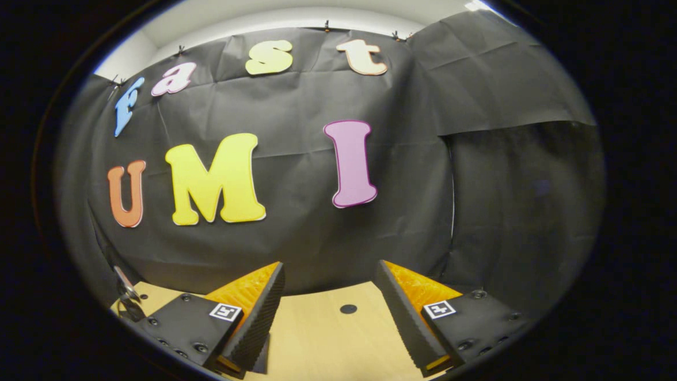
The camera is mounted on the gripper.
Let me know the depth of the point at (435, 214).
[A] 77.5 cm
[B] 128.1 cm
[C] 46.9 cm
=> A
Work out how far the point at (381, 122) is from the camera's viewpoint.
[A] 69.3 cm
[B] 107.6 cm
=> A
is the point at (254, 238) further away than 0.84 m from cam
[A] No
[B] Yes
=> A
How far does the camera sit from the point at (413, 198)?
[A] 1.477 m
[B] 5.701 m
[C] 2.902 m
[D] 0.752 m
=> D
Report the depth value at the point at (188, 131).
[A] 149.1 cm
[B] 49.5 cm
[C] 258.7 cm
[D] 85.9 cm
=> B
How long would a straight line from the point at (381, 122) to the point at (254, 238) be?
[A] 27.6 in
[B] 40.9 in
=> A
